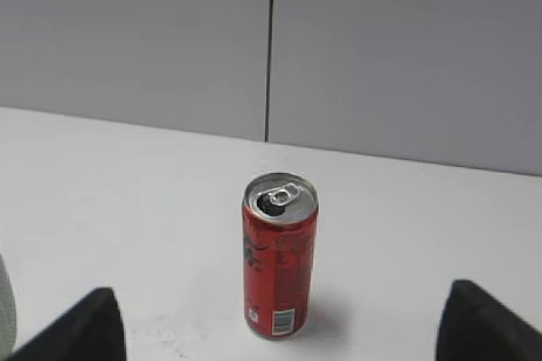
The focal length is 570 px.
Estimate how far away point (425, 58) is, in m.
0.573
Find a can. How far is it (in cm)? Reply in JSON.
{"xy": [279, 205], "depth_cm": 39.6}
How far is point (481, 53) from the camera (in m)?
0.559
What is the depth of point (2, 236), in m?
0.551
